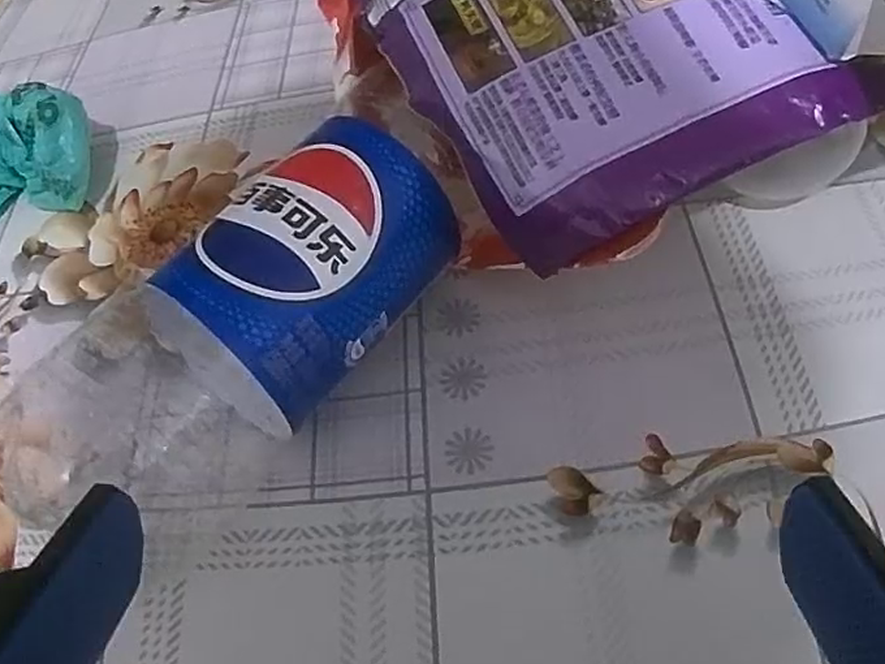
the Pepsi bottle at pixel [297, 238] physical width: 0.055 m
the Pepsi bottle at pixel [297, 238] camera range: 0.205 m
